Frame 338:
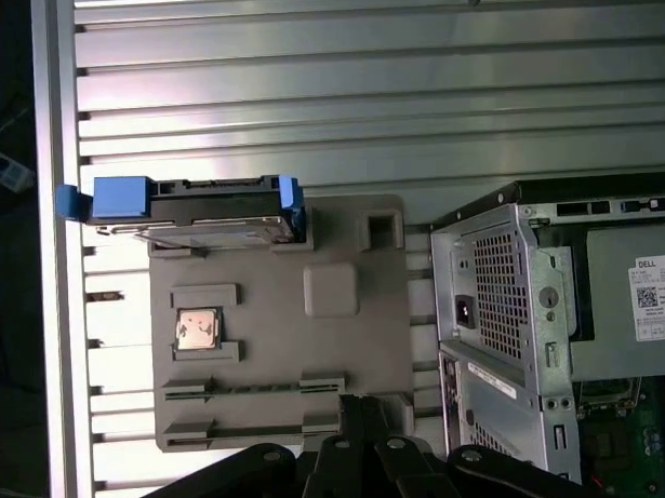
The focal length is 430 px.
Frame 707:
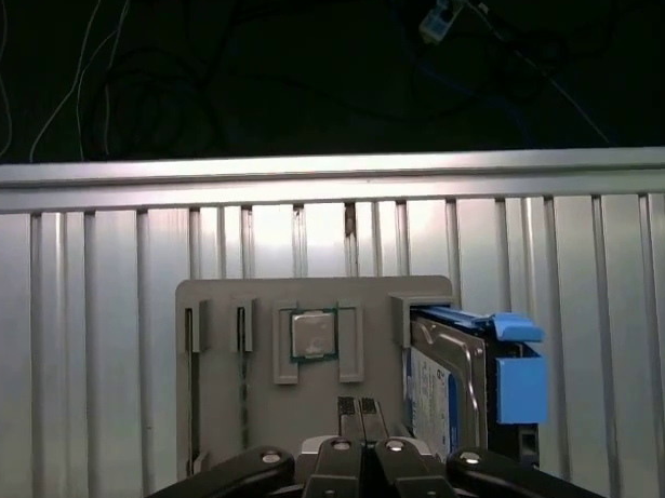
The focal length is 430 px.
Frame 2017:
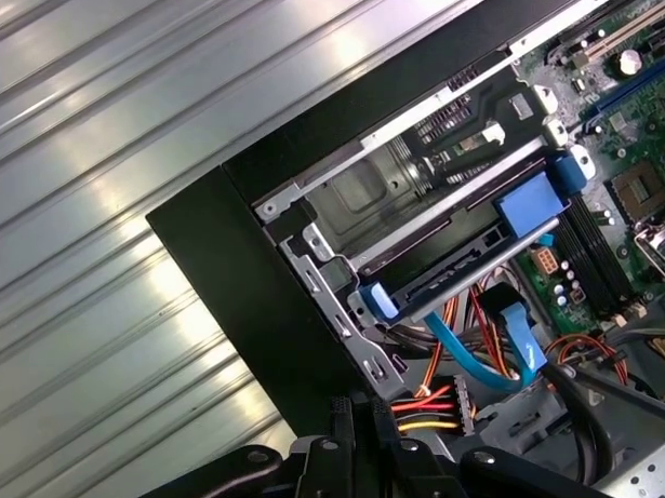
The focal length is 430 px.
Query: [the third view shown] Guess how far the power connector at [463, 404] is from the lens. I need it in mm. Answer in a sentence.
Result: It's roughly 180mm from the lens.
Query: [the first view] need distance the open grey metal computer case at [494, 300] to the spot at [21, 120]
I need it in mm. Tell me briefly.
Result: Around 1376mm, point to point.
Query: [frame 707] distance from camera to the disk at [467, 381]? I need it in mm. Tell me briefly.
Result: Somewhere near 188mm.
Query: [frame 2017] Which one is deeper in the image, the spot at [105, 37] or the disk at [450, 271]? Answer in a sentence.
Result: The spot at [105, 37] lies farther out.
